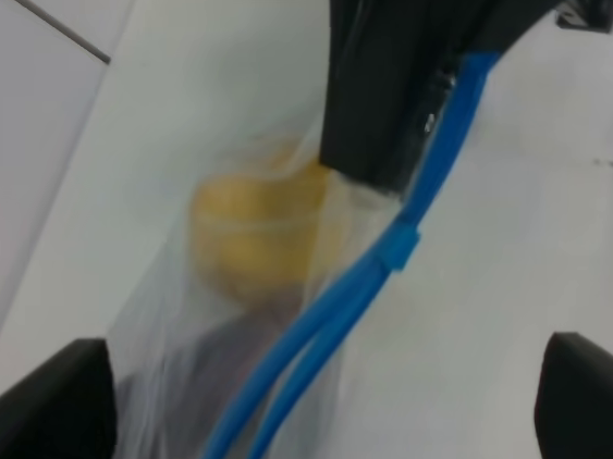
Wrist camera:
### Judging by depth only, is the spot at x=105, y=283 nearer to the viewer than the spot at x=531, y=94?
No

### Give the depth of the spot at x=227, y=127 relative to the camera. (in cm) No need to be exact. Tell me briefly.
The spot at x=227, y=127 sits about 45 cm away.

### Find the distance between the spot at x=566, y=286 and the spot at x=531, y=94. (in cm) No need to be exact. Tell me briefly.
They're about 11 cm apart.

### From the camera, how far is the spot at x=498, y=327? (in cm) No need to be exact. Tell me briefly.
About 31 cm.

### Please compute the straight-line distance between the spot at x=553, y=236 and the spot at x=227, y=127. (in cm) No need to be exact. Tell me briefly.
The distance is about 23 cm.

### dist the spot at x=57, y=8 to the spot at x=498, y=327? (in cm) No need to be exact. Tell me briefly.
I get 42 cm.

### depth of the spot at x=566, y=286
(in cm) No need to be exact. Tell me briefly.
That's 30 cm.

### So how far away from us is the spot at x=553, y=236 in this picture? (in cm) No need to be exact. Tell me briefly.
The spot at x=553, y=236 sits about 31 cm away.

